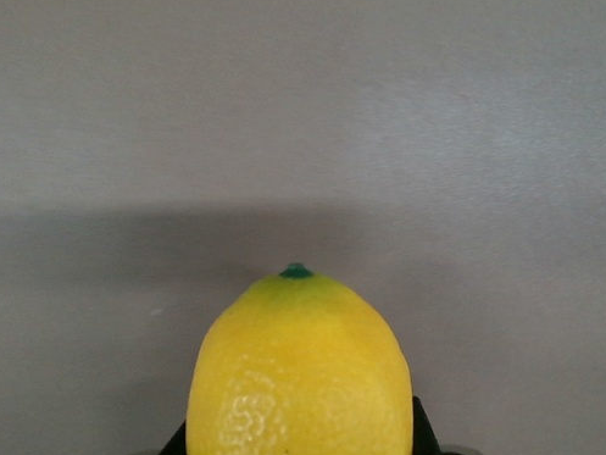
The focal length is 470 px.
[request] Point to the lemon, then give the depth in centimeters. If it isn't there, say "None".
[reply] (x=300, y=410), 10.0 cm
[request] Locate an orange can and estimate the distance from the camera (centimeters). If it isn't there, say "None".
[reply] None
